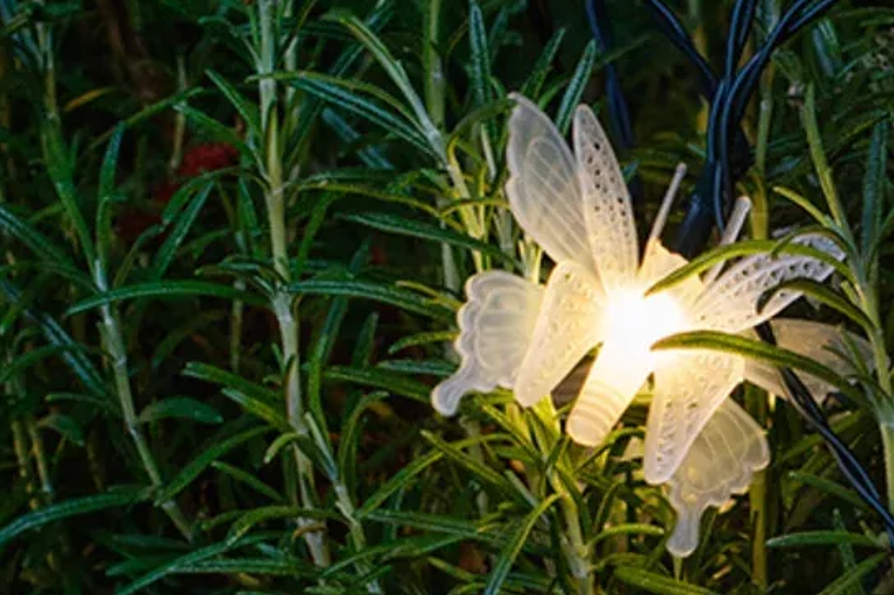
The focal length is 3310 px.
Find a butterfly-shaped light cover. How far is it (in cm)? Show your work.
Position in the image: (625, 324)
Opposite edges: (511, 107), (748, 482)
Span in pixels = sqrt((748 - 511)**2 + (482 - 107)**2) = 444 px
Physical span ~ 6.8 cm
Distance = focal length * physical span / span in pixels = 3310 * 6.8 / 444 = 50.7 cm
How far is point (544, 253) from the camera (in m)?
0.533
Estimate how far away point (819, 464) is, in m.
0.539
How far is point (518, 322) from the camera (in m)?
0.506
